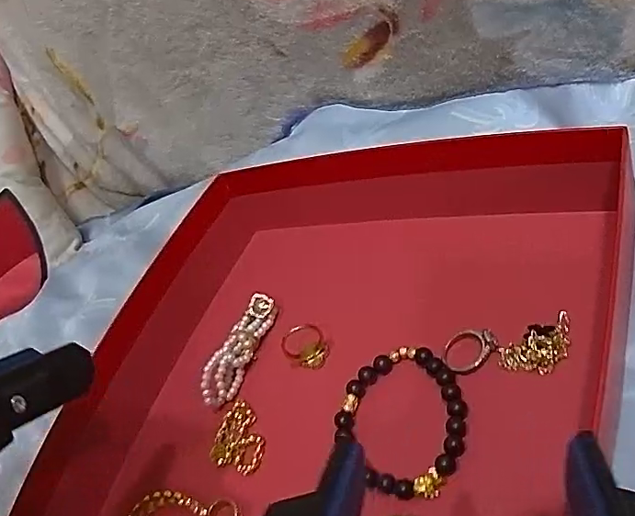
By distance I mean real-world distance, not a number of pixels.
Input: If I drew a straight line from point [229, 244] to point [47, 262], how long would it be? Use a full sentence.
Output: Measured point to point, point [229, 244] and point [47, 262] are 28.4 centimeters apart.
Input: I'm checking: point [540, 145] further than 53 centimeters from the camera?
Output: No.
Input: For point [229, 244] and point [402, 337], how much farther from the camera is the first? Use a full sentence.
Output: Subtracting the depth of point [402, 337] from that of point [229, 244] gives 10.7 centimeters.
